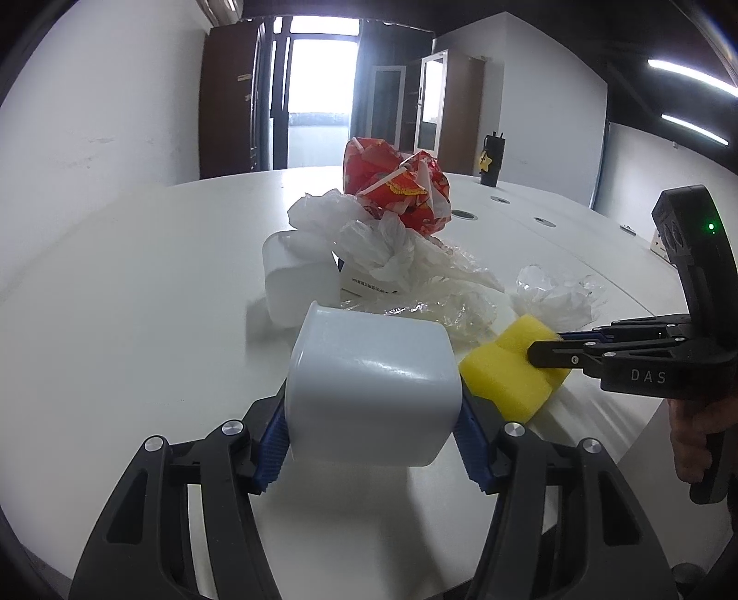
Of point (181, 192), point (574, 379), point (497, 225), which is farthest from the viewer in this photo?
point (181, 192)

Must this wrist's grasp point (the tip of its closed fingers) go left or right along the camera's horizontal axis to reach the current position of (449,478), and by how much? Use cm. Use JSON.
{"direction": "right", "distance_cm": 4.1}

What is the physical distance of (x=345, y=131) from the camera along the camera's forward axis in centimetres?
289.8

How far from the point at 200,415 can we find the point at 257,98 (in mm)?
2780

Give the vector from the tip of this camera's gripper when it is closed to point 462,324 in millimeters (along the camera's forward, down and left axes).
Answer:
(72, -20, -67)

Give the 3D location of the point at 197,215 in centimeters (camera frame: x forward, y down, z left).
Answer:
(46.7, -17.8, 35.0)

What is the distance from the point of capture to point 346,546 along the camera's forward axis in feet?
0.30

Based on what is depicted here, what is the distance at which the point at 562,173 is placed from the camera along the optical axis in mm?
2142

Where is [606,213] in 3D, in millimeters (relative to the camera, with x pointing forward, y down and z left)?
(3141, -1437, -3697)

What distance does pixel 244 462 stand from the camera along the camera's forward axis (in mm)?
63

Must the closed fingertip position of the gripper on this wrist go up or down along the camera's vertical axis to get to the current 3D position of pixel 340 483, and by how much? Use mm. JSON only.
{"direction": "down", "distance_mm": 54}

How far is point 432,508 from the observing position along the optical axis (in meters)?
0.11

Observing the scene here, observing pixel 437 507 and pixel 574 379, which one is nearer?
pixel 437 507

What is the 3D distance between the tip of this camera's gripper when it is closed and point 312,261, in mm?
98

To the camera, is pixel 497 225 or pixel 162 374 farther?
pixel 497 225

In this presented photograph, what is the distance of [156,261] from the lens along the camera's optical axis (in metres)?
0.30

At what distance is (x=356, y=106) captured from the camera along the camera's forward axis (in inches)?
101.76

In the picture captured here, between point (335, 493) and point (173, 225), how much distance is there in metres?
0.53

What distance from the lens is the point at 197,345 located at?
0.620 feet

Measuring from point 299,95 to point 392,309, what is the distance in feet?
11.27

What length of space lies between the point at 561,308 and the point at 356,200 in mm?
196

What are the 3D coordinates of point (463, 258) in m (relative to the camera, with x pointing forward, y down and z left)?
(0.221, -0.038, -0.074)

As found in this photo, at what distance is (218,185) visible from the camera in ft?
2.42

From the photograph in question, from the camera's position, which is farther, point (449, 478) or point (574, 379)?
point (574, 379)

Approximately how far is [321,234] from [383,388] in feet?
0.45

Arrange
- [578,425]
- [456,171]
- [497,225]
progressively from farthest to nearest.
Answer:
[456,171] → [497,225] → [578,425]

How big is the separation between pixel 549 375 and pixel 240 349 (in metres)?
0.22
